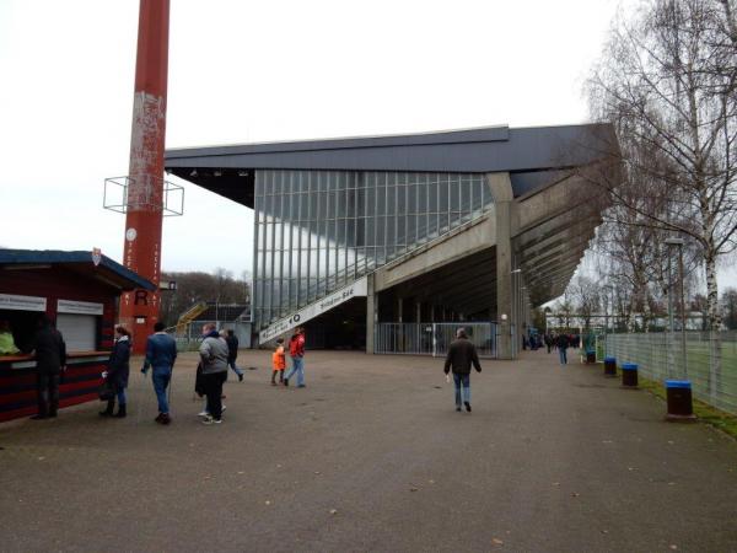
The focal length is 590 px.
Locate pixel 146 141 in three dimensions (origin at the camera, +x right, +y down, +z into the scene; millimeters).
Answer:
(-10672, -6474, 28391)

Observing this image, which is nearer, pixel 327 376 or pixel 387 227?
pixel 327 376

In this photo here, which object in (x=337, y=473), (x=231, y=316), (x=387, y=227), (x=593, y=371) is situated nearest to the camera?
(x=337, y=473)

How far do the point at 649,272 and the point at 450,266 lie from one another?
12.1m

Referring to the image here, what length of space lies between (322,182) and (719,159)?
31.4 meters

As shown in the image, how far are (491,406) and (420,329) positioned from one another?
22.7 meters

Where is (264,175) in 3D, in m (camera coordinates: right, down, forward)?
(-7.67, -7.48, 43.56)

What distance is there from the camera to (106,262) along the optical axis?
11352mm

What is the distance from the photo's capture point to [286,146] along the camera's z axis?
42531mm

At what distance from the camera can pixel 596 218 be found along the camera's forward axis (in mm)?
16156

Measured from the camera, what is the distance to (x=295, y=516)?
5027 millimetres

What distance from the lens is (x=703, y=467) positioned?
23.2ft

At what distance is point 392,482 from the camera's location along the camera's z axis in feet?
20.3

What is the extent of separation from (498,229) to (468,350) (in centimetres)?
2353

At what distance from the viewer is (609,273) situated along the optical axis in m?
30.3

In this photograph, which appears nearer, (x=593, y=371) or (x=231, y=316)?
(x=593, y=371)

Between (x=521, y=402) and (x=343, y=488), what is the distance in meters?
8.35

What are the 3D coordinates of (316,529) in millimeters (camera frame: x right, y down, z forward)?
(-420, 2029, 4742)

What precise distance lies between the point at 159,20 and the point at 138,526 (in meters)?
29.4

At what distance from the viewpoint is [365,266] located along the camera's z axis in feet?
133

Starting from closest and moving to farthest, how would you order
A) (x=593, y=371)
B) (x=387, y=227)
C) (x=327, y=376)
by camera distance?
(x=327, y=376), (x=593, y=371), (x=387, y=227)

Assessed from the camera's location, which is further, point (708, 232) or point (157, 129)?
point (157, 129)

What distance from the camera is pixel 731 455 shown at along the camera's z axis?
25.5ft
